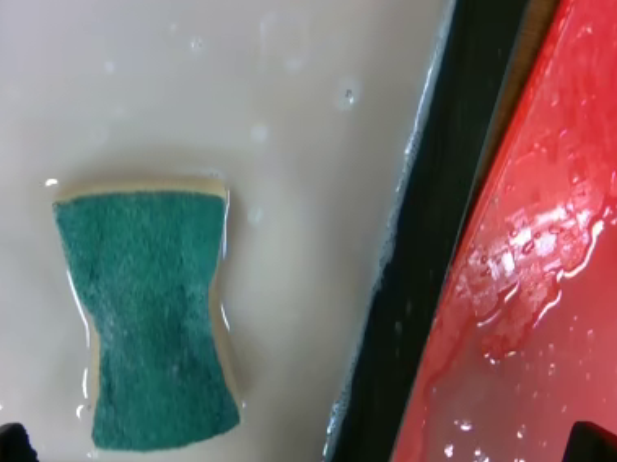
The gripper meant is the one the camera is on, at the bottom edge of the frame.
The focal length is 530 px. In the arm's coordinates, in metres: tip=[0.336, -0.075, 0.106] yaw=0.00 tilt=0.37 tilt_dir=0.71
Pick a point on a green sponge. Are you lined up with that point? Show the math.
Green sponge: at (152, 322)
Going straight down, the gripper lands at: (218, 292)
Gap right in the picture ≈ -0.024 m
Gap up in the picture ≈ -0.003 m
Picture right, in the arm's axes = (cos(yaw), sin(yaw)) = (cos(0.00), sin(0.00)) = (1.000, 0.000)
Picture up, in the arm's axes = (-sin(yaw), cos(yaw)) = (0.000, 1.000)
Move = gap right × picture right + gap up × picture up = -0.024 × (1.000, 0.000) + (-0.003) × (0.000, 1.000) = (-0.024, -0.003) m
Target = tip + move = (0.336, -0.075) + (-0.024, -0.003) = (0.312, -0.078) m
Distance to move = √((-0.024)² + (-0.003)²) = 0.024 m
Lined up (within 0.02 m)? 0.024 ≥ 0.02, so no
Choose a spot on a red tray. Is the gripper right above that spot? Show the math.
Red tray: at (593, 296)
Going straight down, the gripper lands at: (218, 292)
Gap right in the picture ≈ 0.181 m
Gap up in the picture ≈ -0.016 m
Picture right, in the arm's axes = (cos(yaw), sin(yaw)) = (cos(0.00), sin(0.00)) = (1.000, 0.000)
Picture up, in the arm's axes = (-sin(yaw), cos(yaw)) = (0.000, 1.000)
Move = gap right × picture right + gap up × picture up = 0.181 × (1.000, 0.000) + (-0.016) × (0.000, 1.000) = (0.181, -0.016) m
Target = tip + move = (0.336, -0.075) + (0.181, -0.016) = (0.517, -0.091) m
Distance to move = √(0.181² + (-0.016)²) = 0.182 m
Lined up (within 0.02 m)? 0.182 ≥ 0.02, so no
